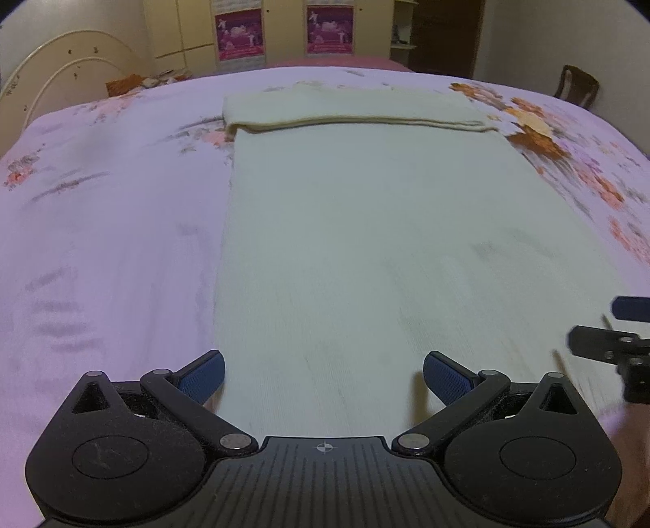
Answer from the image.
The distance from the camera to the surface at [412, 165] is 10.2 inches.
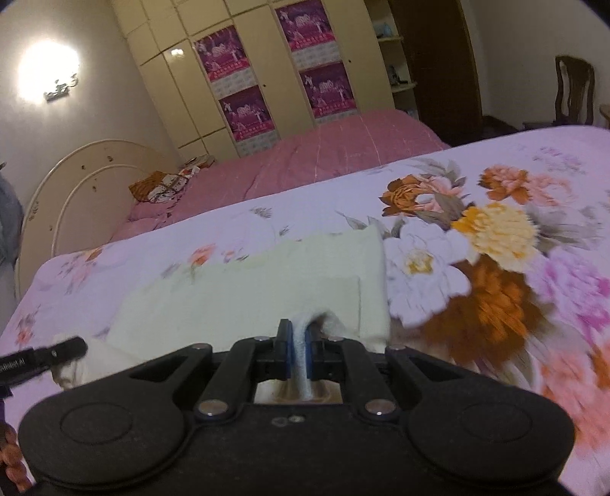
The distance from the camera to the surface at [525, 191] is 12.0 inches.
